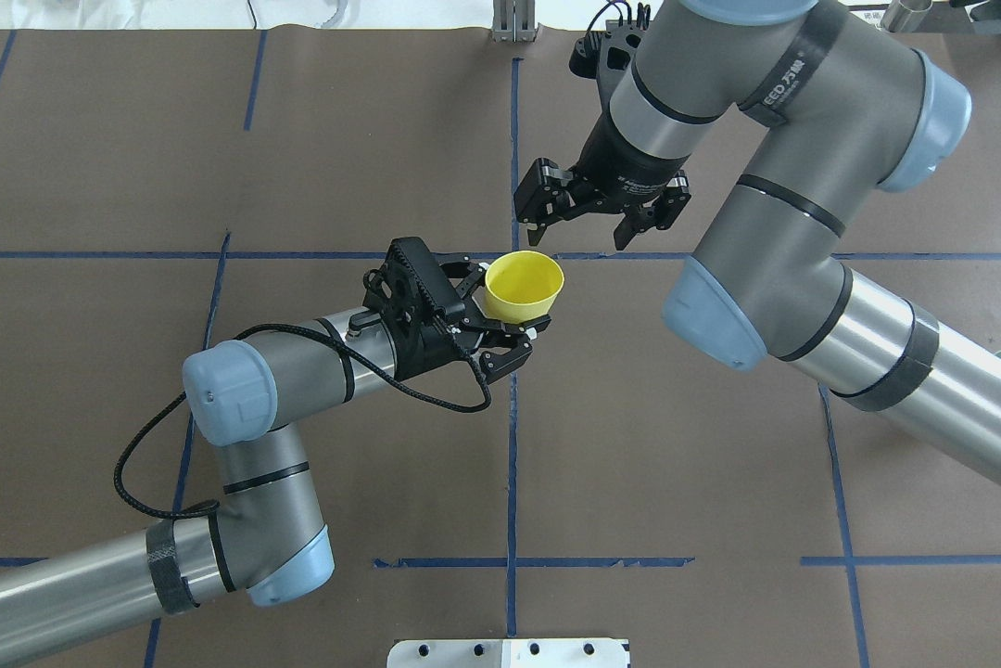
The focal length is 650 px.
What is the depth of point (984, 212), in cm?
93.0
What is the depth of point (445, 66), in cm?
102.0
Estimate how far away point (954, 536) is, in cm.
77.1
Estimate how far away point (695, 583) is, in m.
0.75
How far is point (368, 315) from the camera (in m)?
0.53
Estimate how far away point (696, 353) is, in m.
0.85
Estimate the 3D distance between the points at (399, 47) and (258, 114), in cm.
24.3
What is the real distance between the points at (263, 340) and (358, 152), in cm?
52.6
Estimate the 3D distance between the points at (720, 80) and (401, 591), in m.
0.62
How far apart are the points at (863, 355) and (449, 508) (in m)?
0.52
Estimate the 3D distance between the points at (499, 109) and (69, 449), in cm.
73.3
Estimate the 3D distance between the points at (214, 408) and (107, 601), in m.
0.19
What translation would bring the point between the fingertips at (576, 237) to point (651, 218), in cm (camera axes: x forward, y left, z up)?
-3.0, -6.7, 1.4
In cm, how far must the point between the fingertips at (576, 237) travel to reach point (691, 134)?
20.4
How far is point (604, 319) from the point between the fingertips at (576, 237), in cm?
24.4
